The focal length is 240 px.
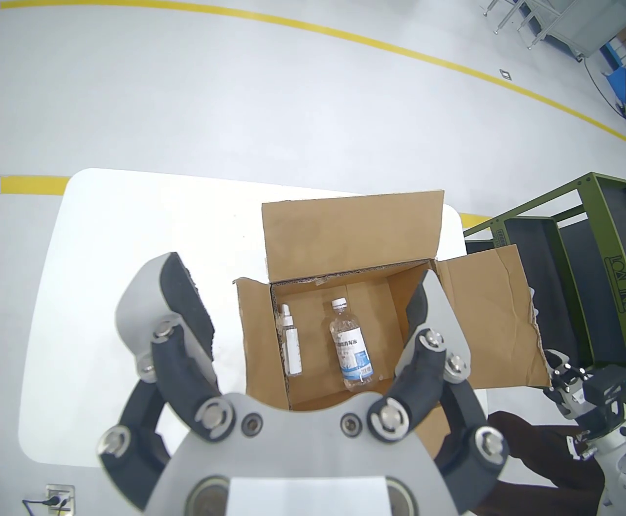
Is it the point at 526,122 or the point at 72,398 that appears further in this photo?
the point at 526,122

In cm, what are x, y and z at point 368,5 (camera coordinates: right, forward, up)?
(55.1, 188.4, 224.4)

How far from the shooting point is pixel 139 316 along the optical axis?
0.083 metres

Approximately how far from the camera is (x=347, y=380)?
44.5cm

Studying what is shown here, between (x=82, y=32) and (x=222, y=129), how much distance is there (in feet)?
3.790

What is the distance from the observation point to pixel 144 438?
6.9cm

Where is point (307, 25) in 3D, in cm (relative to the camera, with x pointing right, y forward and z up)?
(1.9, 164.8, 176.2)

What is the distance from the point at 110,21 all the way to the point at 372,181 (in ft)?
6.477

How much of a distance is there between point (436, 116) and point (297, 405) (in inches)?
82.79

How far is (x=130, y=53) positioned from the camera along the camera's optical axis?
4.190 ft

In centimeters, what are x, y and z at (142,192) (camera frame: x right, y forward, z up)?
(-36.5, 51.0, 15.1)

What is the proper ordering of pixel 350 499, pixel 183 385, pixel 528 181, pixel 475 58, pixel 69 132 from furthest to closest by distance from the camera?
pixel 475 58
pixel 528 181
pixel 69 132
pixel 183 385
pixel 350 499

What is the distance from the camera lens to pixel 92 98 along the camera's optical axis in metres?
1.163

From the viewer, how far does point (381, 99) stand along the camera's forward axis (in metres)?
1.610

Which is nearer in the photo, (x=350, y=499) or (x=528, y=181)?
(x=350, y=499)

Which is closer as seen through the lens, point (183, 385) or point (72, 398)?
point (183, 385)

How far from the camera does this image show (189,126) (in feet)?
4.085

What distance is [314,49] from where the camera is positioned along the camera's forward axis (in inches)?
62.83

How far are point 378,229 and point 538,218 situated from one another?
110.1cm

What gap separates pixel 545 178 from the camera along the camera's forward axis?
1807mm

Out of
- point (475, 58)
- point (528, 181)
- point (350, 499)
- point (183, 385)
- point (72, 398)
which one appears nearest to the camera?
point (350, 499)

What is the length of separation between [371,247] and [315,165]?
1120 mm

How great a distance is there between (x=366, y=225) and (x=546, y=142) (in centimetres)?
283.8
